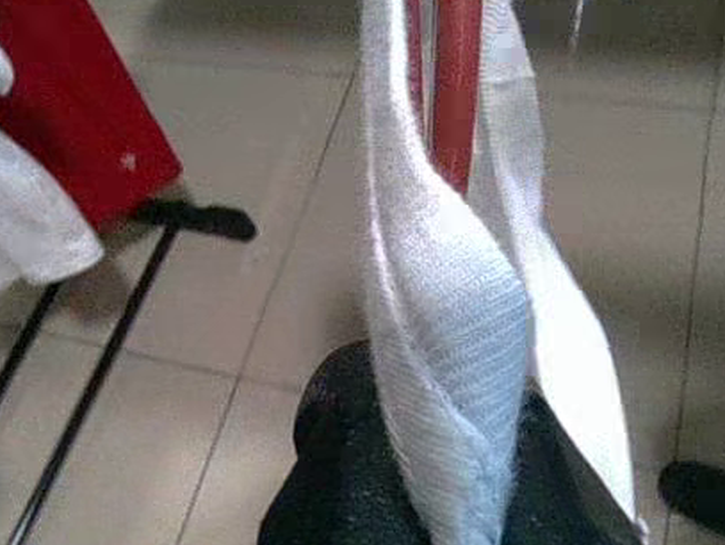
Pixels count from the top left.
1. Checking: how far is the spot at 408,273 from my camera right now? Report lengths in cm.
6.0
2. Please give distance of the spot at 257,218 from the spot at 382,307. Report lengths in cm.
102.0
3. Depth comparison between the spot at 382,307 and the spot at 257,218: which is farther?
spot at 257,218
4. From this vantage point, how far off is the spot at 109,472? Report lengths in cm.
91.7
5. From this vantage point, how far off is the spot at 203,504? Report lengths in cm.
87.5
